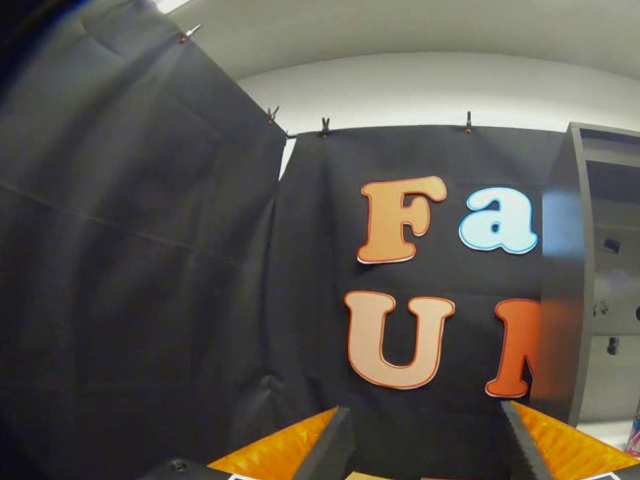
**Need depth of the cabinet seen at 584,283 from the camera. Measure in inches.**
11.7 inches

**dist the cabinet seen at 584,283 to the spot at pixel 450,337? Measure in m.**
0.480 metres

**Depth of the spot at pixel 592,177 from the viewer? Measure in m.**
0.409 metres

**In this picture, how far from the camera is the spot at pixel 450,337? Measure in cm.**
71.9 centimetres

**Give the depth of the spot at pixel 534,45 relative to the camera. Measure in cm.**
142.5 centimetres

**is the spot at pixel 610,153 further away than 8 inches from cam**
Yes

